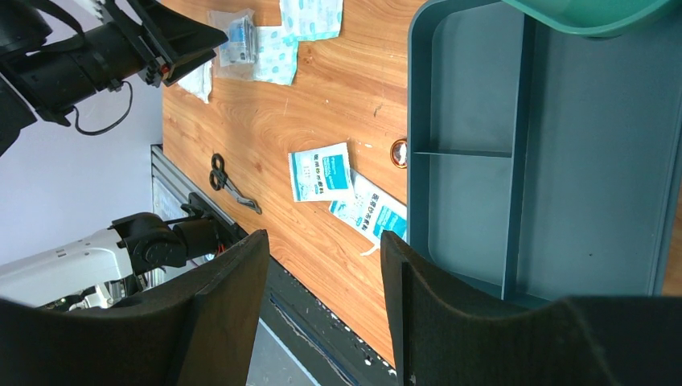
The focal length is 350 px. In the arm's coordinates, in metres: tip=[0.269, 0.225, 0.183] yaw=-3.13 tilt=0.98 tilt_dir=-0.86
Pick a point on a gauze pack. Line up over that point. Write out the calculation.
Gauze pack: at (318, 165)
Where the gripper would land: (478, 190)
Error right in the picture ≈ -0.176 m
Error up in the picture ≈ 0.007 m
Picture right, in the arm's axes = (cos(yaw), sin(yaw)) = (cos(-3.13), sin(-3.13)) = (-1.000, -0.012)
Picture up, in the arm's axes = (-sin(yaw), cos(yaw)) = (0.012, -1.000)
Move = error right × picture right + error up × picture up = -0.176 × (-1.000, -0.012) + 0.007 × (0.012, -1.000) = (0.176, -0.005) m
New position = tip + move = (0.269, 0.225) + (0.176, -0.005) = (0.445, 0.220) m
Distance to move = √(0.176² + (-0.005)²) = 0.176 m
Lined up to begin with (within 0.02 m)? 0.176 ≥ 0.02, so no
